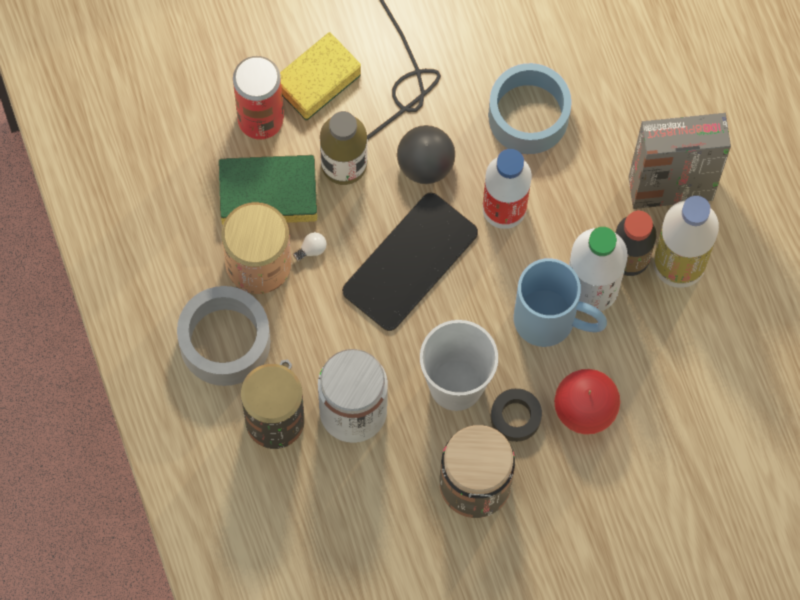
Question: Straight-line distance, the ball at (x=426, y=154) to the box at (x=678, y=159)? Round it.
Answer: 1 foot

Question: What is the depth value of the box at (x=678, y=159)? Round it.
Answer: 11 feet

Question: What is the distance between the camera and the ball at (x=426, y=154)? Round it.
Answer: 11 feet

